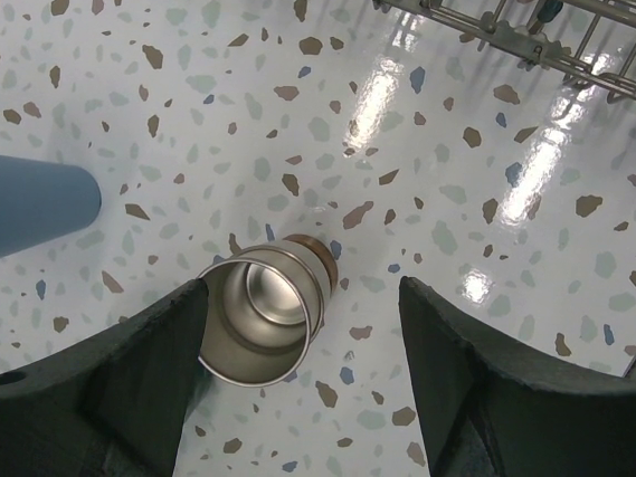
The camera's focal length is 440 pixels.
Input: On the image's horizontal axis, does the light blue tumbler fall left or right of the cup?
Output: left
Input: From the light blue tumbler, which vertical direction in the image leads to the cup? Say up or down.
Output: down
